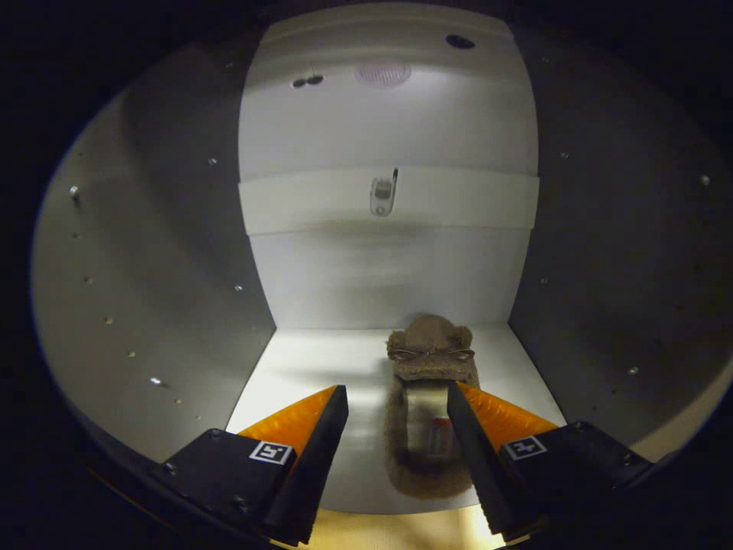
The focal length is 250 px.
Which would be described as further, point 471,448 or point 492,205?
point 492,205

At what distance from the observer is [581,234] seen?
0.518ft

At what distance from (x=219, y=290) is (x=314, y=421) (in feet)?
0.619

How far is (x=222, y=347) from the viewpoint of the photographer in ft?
0.706

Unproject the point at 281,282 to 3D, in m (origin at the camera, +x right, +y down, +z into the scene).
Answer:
(-0.111, 0.010, 0.311)

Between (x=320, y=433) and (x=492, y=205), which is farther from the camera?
(x=492, y=205)

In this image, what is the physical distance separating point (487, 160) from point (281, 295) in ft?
1.023

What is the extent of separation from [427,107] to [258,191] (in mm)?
209

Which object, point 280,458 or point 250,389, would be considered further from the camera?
point 250,389

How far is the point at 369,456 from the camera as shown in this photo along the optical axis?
0.154 metres

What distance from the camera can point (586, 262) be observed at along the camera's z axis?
0.154 m

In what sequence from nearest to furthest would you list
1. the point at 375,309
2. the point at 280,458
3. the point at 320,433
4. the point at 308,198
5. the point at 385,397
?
the point at 280,458 < the point at 320,433 < the point at 385,397 < the point at 308,198 < the point at 375,309

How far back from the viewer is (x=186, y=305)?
17.2 centimetres

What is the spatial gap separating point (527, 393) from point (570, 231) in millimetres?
195

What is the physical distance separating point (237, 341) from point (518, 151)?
1.282ft

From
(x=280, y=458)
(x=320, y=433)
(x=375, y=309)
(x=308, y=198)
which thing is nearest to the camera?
(x=280, y=458)

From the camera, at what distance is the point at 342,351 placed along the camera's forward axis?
0.959 ft

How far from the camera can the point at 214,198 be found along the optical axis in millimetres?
208

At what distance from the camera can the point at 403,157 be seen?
22.7 cm

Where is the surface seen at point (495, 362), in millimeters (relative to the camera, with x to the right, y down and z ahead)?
(148, 117, 247)

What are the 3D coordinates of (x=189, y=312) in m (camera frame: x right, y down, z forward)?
(-0.155, 0.034, 0.175)

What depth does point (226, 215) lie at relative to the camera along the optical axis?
0.234 meters

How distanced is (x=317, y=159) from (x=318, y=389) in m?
0.273
